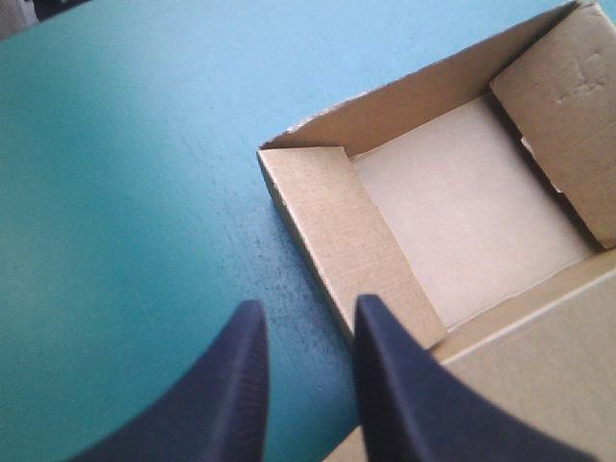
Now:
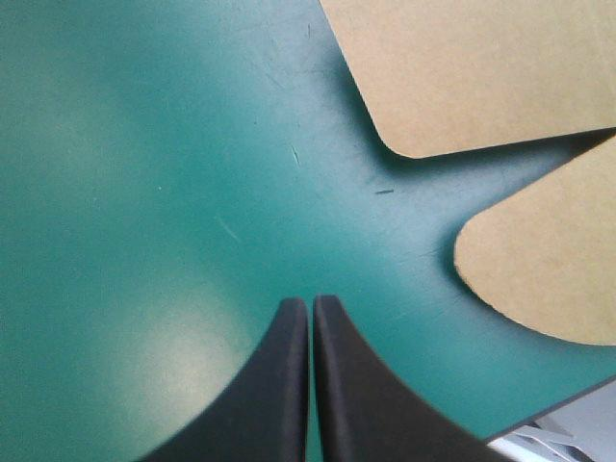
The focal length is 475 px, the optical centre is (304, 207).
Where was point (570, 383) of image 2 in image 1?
out of view
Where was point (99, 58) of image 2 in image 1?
out of view
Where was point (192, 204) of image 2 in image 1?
out of view
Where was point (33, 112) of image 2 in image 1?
out of view
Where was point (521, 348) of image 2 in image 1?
out of view
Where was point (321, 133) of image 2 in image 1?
out of view
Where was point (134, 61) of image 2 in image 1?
out of view
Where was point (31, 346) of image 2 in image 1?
out of view
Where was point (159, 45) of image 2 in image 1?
out of view
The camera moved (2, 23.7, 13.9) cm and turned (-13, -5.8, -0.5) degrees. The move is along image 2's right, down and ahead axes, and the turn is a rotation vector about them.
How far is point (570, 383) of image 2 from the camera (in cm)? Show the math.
Same point in image 1: out of view, so can't triangulate
Depth by eye ≈ 23.2 cm
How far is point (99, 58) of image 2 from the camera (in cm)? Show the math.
Same point in image 1: out of view, so can't triangulate
Depth by eye ≈ 28.1 cm
